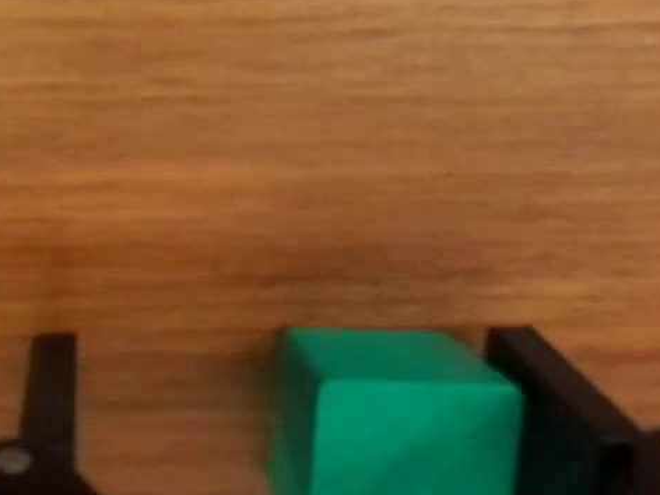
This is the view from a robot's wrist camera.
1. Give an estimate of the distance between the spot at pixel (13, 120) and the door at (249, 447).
I don't see the door anywhere in the frame.
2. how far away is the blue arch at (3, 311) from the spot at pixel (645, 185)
I don't see the blue arch anywhere in the frame.
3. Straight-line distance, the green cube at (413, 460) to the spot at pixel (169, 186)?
58 mm.
